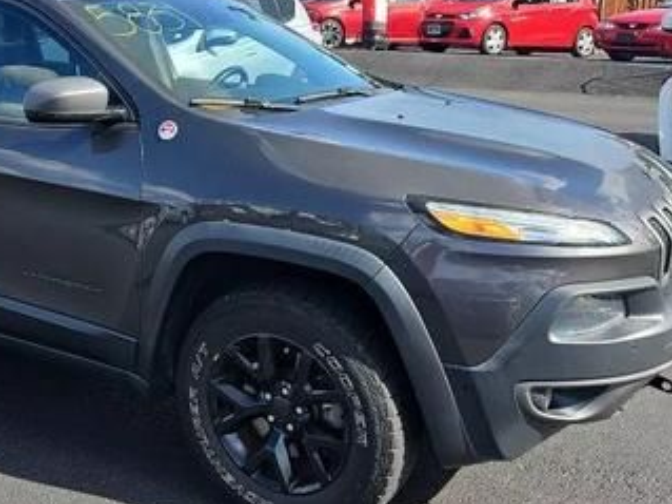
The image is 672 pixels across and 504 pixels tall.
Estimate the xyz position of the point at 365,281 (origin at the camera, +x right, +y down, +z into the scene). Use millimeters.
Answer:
(80, 82, 2861)

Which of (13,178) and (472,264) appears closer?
(472,264)

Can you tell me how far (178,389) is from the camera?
3.28 metres

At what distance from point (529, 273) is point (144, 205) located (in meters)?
1.20

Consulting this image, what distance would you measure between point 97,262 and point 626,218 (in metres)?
1.65

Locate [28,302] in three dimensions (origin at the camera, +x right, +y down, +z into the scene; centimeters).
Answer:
(-110, 18, 347)

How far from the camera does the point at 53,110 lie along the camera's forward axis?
3079 mm

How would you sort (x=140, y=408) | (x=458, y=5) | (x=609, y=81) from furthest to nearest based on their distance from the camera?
(x=458, y=5) > (x=609, y=81) > (x=140, y=408)

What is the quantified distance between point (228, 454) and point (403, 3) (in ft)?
68.3

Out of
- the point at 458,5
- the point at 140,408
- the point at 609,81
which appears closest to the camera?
the point at 140,408

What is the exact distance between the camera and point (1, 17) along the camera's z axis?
3.58m

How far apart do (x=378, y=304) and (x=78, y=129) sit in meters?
1.21

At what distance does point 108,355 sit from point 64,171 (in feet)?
2.11

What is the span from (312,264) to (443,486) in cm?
106

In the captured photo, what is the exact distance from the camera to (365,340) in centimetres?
298

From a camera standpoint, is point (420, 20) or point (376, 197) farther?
point (420, 20)

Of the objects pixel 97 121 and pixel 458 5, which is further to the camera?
pixel 458 5

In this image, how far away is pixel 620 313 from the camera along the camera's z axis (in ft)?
9.76

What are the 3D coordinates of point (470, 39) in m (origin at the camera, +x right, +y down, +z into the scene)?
(2.82, -4.49, 21.14)

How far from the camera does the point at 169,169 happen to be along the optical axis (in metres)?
3.12

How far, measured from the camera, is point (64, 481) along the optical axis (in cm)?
344

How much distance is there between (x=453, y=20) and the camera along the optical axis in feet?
69.2

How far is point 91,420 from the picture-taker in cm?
394
